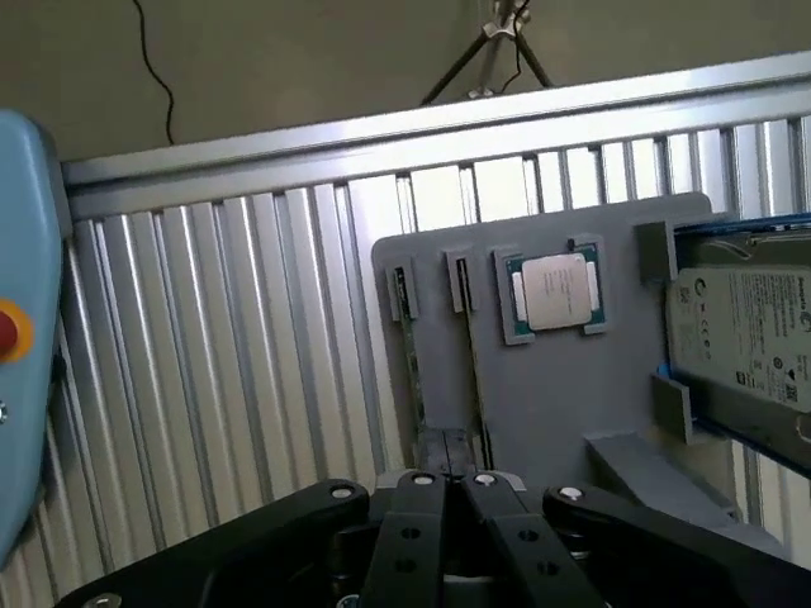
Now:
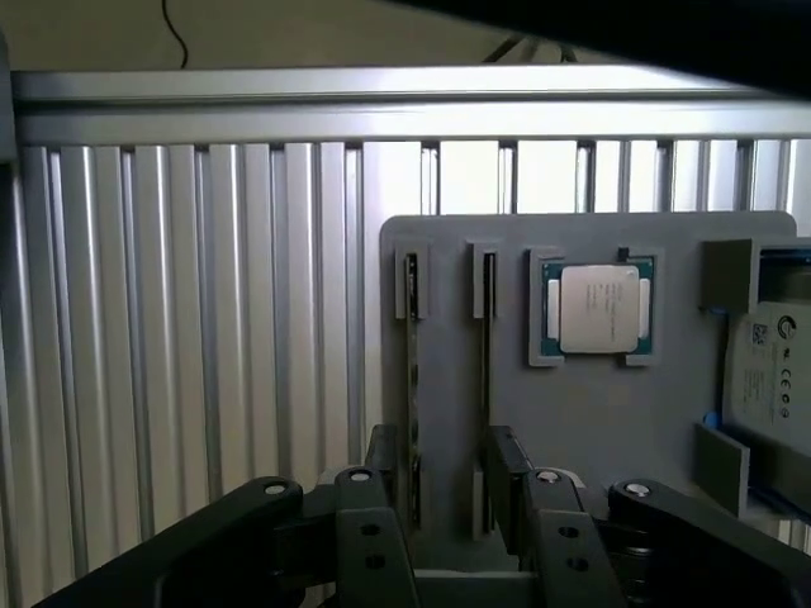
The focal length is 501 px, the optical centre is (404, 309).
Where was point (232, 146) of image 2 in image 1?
[242, 198]
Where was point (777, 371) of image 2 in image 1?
[699, 323]
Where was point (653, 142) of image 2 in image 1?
[584, 148]
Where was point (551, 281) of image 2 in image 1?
[515, 274]
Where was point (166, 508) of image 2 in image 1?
[226, 502]
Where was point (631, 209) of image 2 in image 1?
[574, 205]
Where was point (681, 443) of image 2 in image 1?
[641, 392]
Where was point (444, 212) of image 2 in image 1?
[421, 228]
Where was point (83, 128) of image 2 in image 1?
[119, 200]
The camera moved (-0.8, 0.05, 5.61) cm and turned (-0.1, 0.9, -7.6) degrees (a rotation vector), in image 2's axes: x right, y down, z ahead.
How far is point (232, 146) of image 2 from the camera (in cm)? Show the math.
In image 1: (242, 198)
Lens distortion: small
With the camera's turn undone = (242, 198) rotated by (0.1, -0.9, 7.6) degrees = (250, 175)
Parallax in y = 175 - 146 = 29 px
Pixels from centre = 175 - 309 = -134 px
Depth = (focal length * move down - pixels from centre * move ahead) / parallax = (501 * 0.05 - (-134) * 5.61) / 29 = (25.05 - (-751.74)) / 29 = 776.79 / 29 = 26.8 cm
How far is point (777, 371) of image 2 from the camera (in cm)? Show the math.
In image 1: (699, 323)
Lens distortion: small
With the camera's turn undone = (699, 323) rotated by (0.1, -0.9, 7.6) degrees = (684, 360)
Parallax in x = 684 - 777 = -93 px
Pixels from centre = 684 - 404 = 280 px
Depth = (focal length * move right - pixels from centre * move ahead) / parallax = (501 * (-0.8) - 280 * 5.61) / (-93) = (-400.8 - 1570.8) / (-93) = -1971.6 / (-93) = 21.2 cm
